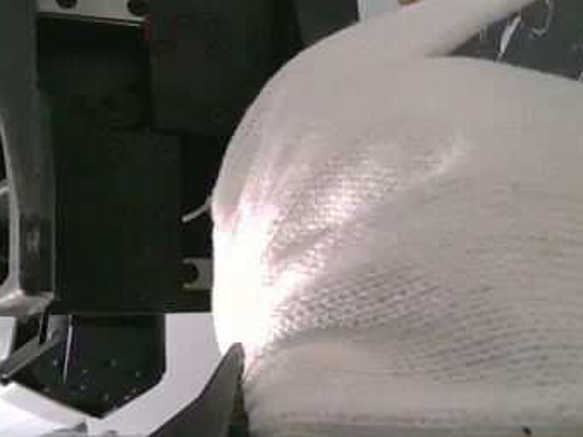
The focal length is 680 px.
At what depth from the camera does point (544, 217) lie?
3.59 inches

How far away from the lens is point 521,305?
0.278 ft

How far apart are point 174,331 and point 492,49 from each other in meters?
0.475

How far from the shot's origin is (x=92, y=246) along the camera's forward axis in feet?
0.585

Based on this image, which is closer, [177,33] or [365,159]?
[365,159]

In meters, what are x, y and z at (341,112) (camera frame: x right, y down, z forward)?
(0.009, -0.018, 0.117)

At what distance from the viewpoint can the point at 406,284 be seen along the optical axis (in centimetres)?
9.0

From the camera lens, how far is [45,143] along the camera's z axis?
127mm

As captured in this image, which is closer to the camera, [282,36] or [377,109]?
[377,109]

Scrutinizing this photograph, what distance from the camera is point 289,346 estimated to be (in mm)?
96

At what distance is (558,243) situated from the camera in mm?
89

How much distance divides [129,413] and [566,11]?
2.195ft

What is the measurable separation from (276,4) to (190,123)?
0.046 metres

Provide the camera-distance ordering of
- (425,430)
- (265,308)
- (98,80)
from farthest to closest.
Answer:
(98,80), (265,308), (425,430)

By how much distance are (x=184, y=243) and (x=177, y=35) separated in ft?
0.193

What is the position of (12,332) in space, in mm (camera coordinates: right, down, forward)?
(-134, 55, 320)

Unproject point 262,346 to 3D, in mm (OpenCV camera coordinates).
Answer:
(-4, 20, 102)

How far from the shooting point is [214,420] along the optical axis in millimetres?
93

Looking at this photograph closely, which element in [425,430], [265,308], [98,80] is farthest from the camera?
[98,80]

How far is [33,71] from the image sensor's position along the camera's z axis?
0.482ft

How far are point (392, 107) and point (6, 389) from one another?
26.4 centimetres

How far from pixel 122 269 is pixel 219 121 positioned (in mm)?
50

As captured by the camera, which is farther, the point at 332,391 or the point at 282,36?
the point at 282,36
